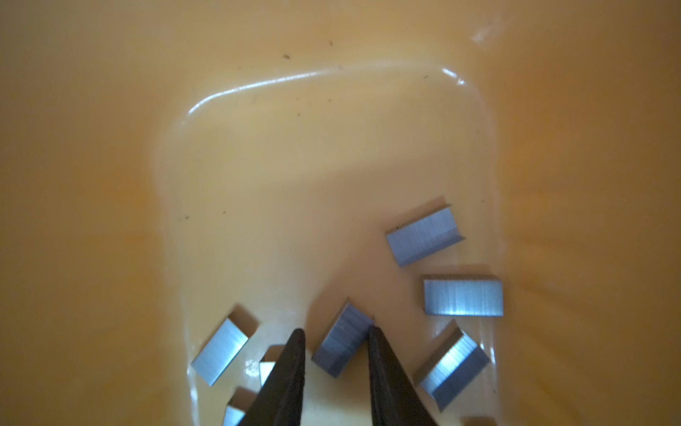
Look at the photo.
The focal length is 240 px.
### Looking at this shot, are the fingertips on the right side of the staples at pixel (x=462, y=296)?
No

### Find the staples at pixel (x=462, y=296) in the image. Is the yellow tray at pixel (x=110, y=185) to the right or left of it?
left

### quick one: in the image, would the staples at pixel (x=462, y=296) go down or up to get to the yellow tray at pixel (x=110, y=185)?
up

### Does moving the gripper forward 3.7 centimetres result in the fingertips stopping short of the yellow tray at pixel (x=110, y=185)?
No

